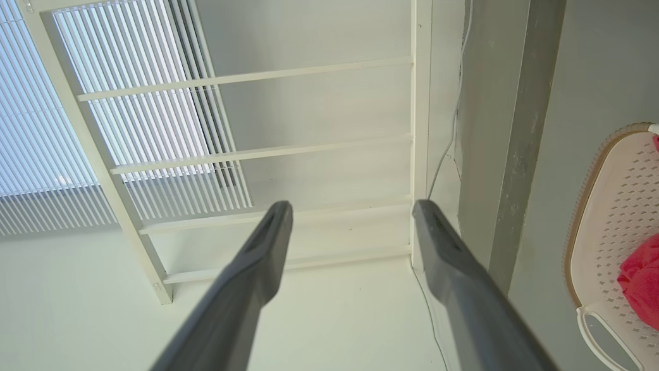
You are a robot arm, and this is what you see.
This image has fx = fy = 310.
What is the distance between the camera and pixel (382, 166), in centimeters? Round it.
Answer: 113 centimeters
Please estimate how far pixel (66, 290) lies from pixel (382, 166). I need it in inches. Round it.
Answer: 49 inches
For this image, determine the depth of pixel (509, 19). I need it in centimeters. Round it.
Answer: 64 centimeters
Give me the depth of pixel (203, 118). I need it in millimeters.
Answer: 893 millimeters
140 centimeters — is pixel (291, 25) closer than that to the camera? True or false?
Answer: true
